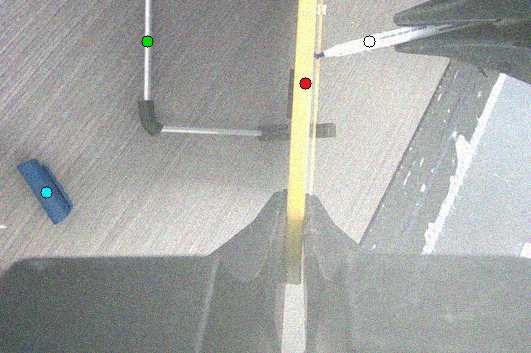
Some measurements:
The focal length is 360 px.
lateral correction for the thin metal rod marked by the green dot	left
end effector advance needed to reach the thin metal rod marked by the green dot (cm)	14.3
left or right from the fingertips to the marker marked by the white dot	right
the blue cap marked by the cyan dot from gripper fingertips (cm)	16.9
